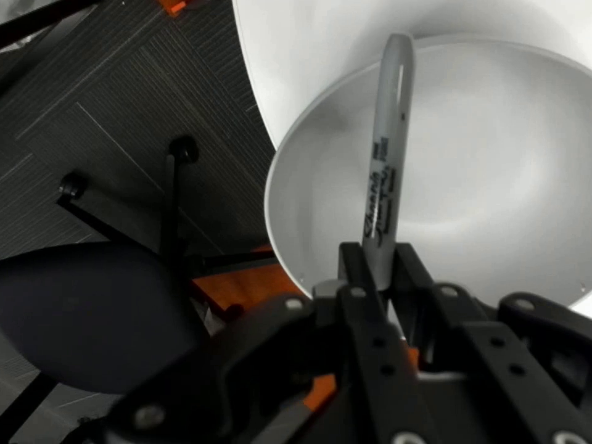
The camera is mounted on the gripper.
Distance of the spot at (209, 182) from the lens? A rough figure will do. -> approximately 1.19 m
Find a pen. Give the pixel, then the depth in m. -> (387, 153), 0.16 m
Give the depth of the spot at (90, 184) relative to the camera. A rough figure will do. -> approximately 1.25 m
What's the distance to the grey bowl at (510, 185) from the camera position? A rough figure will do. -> approximately 0.26 m
